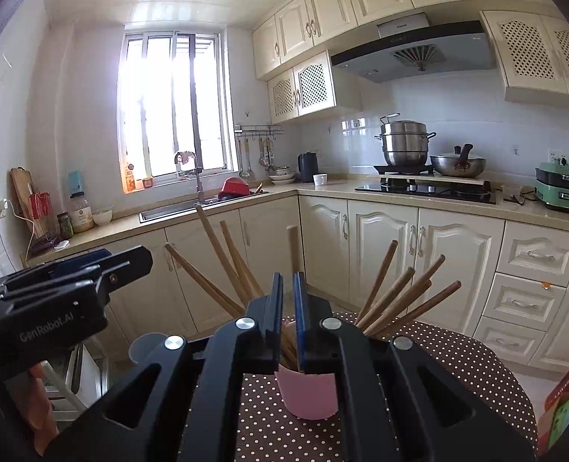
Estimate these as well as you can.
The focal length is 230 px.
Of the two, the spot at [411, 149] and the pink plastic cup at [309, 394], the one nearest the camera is the pink plastic cup at [309, 394].
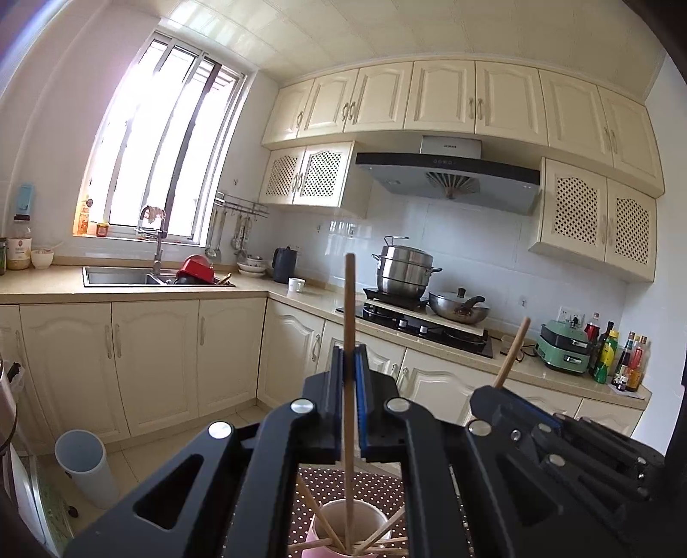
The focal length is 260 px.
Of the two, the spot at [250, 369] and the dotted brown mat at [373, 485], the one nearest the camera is the dotted brown mat at [373, 485].
